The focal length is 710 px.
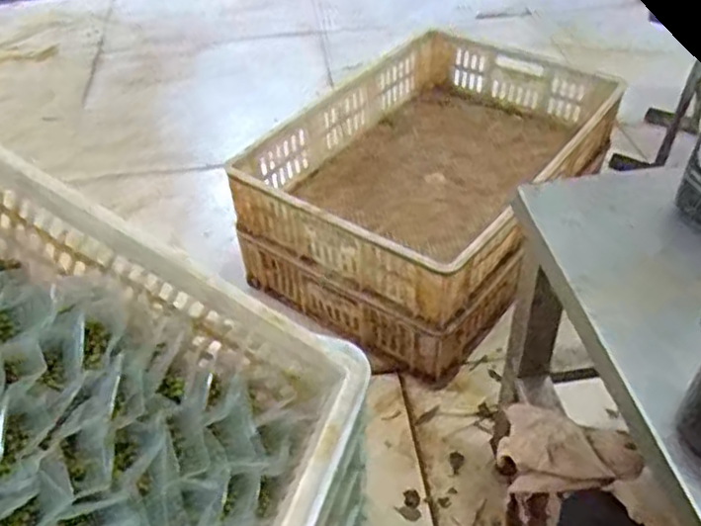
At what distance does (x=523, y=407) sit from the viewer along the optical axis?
30.84 inches

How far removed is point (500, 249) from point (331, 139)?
42.7 centimetres

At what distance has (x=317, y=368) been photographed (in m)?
0.716

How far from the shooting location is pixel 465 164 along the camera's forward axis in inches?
51.48

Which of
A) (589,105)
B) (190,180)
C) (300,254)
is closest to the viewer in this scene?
(300,254)

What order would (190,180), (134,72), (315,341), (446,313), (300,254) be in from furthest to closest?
(134,72)
(190,180)
(300,254)
(446,313)
(315,341)

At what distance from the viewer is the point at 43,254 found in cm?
72.0

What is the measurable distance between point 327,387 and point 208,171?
0.880 m

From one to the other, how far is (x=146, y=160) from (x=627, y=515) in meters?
1.344

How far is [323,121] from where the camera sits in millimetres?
1244

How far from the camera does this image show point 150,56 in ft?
6.714

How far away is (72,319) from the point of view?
2.144 feet

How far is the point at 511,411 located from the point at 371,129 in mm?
702

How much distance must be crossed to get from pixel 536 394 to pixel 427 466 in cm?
23.3

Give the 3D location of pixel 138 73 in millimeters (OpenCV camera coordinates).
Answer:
(-609, -545, 2040)

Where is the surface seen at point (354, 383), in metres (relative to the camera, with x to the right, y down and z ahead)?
(0.004, 0.116, 0.686)

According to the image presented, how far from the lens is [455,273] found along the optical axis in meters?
0.905

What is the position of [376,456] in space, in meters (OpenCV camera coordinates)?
(0.035, 0.265, 0.970)

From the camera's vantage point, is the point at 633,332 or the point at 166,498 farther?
the point at 166,498

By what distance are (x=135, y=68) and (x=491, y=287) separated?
1424 millimetres

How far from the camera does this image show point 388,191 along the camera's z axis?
1252 millimetres

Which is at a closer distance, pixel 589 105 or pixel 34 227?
pixel 34 227

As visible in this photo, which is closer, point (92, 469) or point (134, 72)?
point (92, 469)
